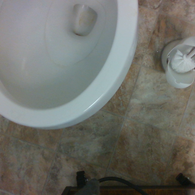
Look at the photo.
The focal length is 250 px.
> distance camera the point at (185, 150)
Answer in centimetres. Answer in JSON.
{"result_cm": 86.9}
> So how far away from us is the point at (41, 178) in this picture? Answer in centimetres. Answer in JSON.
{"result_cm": 91.9}
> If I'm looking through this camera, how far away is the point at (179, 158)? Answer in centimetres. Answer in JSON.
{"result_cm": 87.2}
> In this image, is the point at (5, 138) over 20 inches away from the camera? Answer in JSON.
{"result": true}
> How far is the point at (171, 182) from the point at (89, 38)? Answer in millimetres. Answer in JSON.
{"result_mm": 576}
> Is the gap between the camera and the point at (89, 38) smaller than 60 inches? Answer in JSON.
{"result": true}
